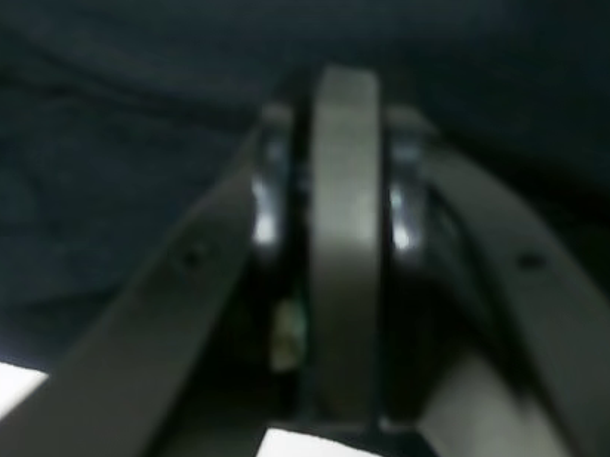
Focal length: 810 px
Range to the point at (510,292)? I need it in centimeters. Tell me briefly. Estimated at 7.8 centimeters.
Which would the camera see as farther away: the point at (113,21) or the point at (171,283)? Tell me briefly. The point at (113,21) sits farther back.
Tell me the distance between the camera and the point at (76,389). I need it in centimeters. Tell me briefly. The camera is 6.9 centimeters from the point at (76,389).
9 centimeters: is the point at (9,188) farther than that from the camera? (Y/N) Y.
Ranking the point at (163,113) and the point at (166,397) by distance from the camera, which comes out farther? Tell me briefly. The point at (163,113) is more distant.
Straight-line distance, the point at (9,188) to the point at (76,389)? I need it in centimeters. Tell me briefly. 14.1 centimeters or so.
